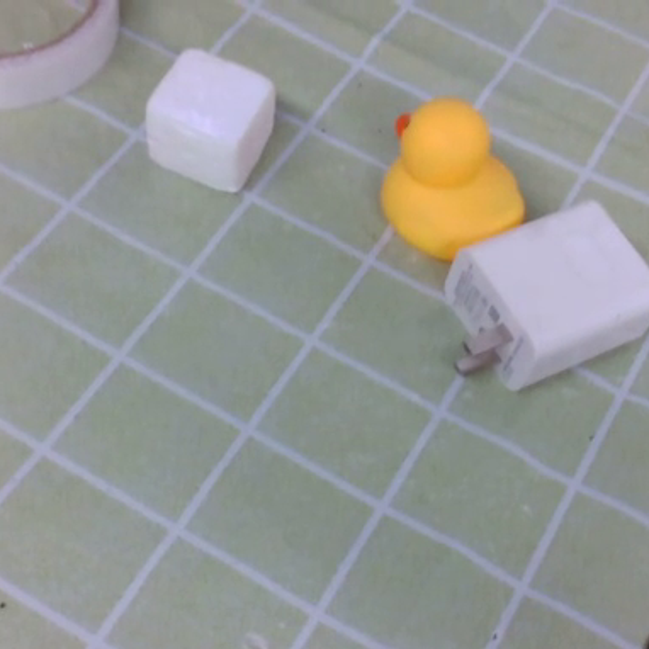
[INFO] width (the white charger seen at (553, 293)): 6.2 centimetres
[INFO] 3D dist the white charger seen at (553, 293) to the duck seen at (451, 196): 5.2 centimetres
